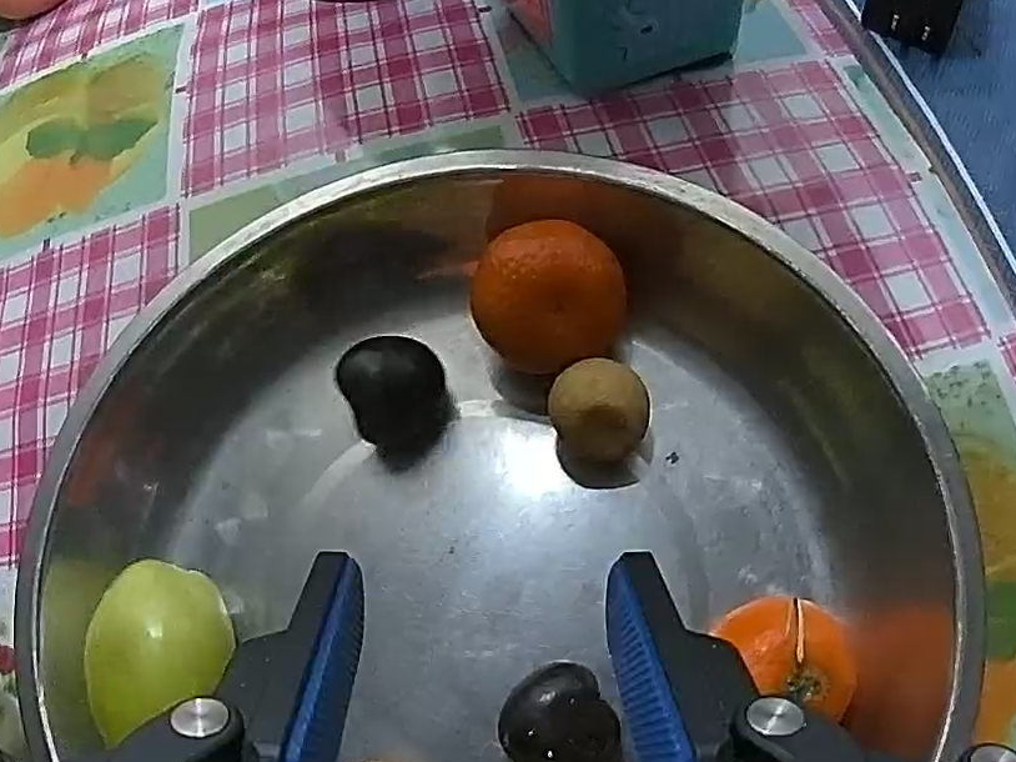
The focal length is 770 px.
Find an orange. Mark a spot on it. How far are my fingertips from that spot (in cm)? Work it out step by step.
Where the fingertips would meet: at (485, 588), depth ≈ 12.9 cm
Orange: at (547, 300), depth ≈ 18.6 cm
Ahead = object depth − fingertip depth = 18.6 − 12.9 = 5.7 cm
Right of the fingertips ≈ 1.6 cm
Down from the fingertips ≈ -5.5 cm
Straight-line distance = √(ahead² + right² + down²) = √(5.7² + 1.6² + (-5.5)²) = 8.1 cm
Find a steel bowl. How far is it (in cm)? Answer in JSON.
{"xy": [796, 464], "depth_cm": 18.6}
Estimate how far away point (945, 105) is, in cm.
23.5
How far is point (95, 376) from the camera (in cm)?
19.3
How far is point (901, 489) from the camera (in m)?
0.16
